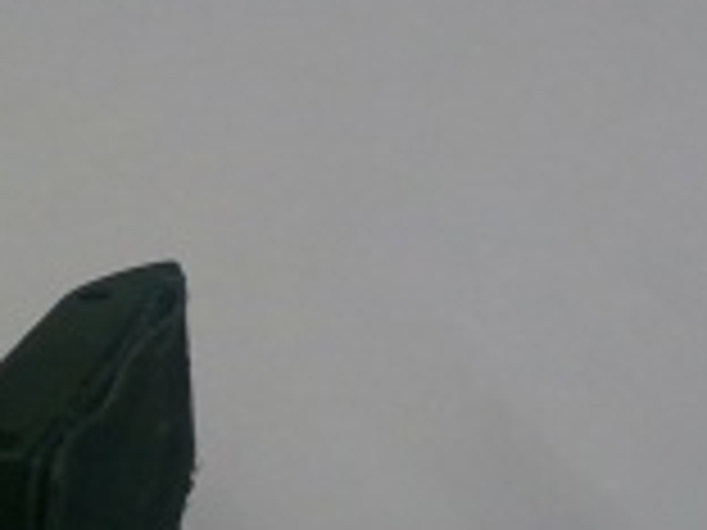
### What depth does the camera see the point at <641, 124> at (m)? Just the number.
0.281

### What depth does the camera see the point at <663, 355> at (m)? Just the number.
0.210

### What depth does the camera see the point at <74, 360> at (m)? Just the number.
0.079

### What depth does the camera see the point at <537, 305> at (m)? Just the number.
0.216

### What depth does the camera see the point at <224, 409> at (m)? Just the number.
0.180

### What depth does the camera see the point at <346, 79> at (m)? Just the number.
0.270

